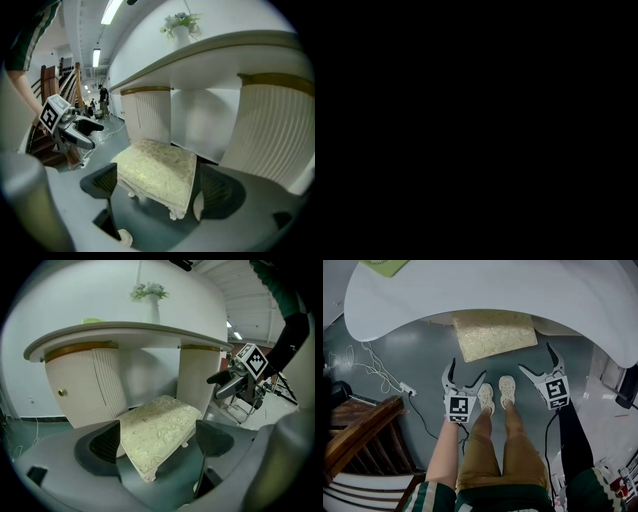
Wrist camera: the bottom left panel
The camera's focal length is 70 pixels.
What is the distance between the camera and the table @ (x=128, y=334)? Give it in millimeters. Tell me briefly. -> From where the picture was taken, the table @ (x=128, y=334) is about 185 millimeters away.
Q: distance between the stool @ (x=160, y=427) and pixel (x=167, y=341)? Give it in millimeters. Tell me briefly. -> The real-world distance between the stool @ (x=160, y=427) and pixel (x=167, y=341) is approximately 362 millimeters.
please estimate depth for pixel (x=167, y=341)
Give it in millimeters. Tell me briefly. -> The camera is separated from pixel (x=167, y=341) by 315 millimeters.
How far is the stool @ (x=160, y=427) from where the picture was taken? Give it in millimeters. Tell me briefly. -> The stool @ (x=160, y=427) sits 246 millimeters from the camera.
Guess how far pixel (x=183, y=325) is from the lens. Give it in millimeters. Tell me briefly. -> Pixel (x=183, y=325) appears at a camera distance of 723 millimeters.
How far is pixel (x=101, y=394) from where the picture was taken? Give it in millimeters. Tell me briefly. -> From the viewpoint of this photo, pixel (x=101, y=394) is 249 millimeters away.
